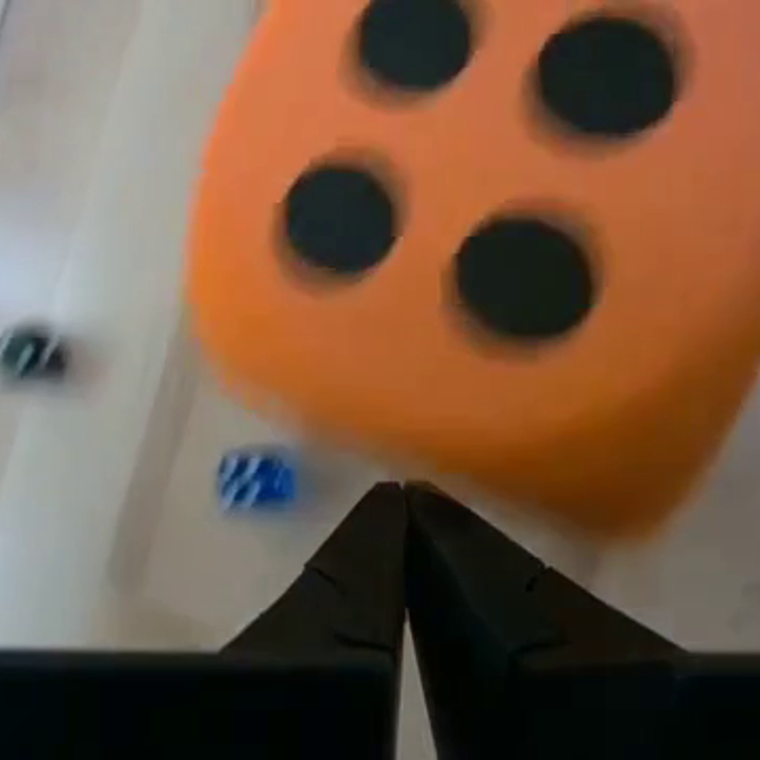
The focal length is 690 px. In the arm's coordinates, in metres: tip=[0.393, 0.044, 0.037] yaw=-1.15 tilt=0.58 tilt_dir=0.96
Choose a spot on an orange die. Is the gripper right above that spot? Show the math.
Orange die: pixel (516, 186)
Spot straight below the gripper: (457, 497)
Error right in the image: about 0.021 m
Error up in the image: about 0.038 m
Image right, in the arm's axes = (cos(yaw), sin(yaw)) = (cos(-1.15), sin(-1.15)) = (0.408, -0.913)
Image up, in the arm's axes = (-sin(yaw), cos(yaw)) = (0.913, 0.408)
Move = error right * image right + error up * image up = 0.021 * (0.408, -0.913) + 0.038 * (0.913, 0.408) = (0.043, -0.004) m
New position = tip + move = (0.393, 0.044) + (0.043, -0.004) = (0.436, 0.040) m
Length of the move = sqrt(0.043^2 + (-0.004)^2) = 0.043 m
Lined up (within 0.02 m)? 0.043 >= 0.02, so no
